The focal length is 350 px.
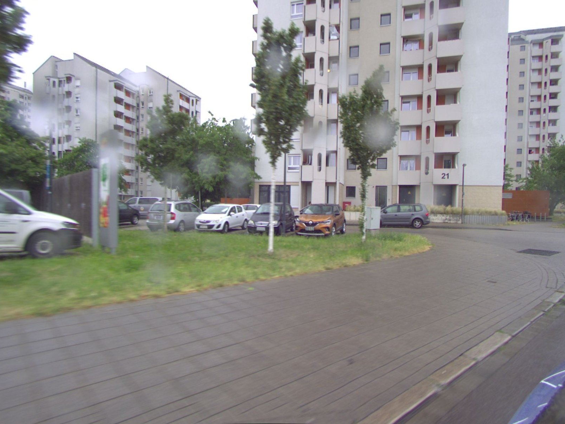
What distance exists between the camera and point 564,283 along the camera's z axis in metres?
7.32

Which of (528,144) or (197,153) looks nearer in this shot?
(197,153)

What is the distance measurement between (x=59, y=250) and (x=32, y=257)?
527mm

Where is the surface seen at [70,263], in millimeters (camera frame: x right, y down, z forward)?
(-4308, 1007, 6984)

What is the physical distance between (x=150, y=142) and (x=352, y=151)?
8.78 m

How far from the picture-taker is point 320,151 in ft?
98.7

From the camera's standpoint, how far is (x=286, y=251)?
1007 cm

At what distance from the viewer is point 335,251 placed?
10.1 metres

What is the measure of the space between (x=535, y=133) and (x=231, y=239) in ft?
276

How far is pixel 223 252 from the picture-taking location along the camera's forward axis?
9.85m

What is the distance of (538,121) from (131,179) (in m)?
86.2

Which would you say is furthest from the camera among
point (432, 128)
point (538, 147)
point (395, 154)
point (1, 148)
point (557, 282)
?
point (538, 147)

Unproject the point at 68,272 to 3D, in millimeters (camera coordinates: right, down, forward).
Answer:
(-3769, 1034, 6055)

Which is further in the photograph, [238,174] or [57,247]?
[238,174]

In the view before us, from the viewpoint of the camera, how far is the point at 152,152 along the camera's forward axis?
587 inches

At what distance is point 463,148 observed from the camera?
104 feet

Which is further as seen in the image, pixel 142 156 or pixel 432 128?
pixel 432 128

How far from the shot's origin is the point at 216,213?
59.1 ft

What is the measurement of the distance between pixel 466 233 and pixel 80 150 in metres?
60.7

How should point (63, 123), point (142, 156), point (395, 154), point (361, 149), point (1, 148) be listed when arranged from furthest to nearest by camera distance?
point (63, 123) → point (395, 154) → point (1, 148) → point (142, 156) → point (361, 149)

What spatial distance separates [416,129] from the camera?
3275cm

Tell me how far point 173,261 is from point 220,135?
23.4 meters

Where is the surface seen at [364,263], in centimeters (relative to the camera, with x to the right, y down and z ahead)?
(199, 120, 858)
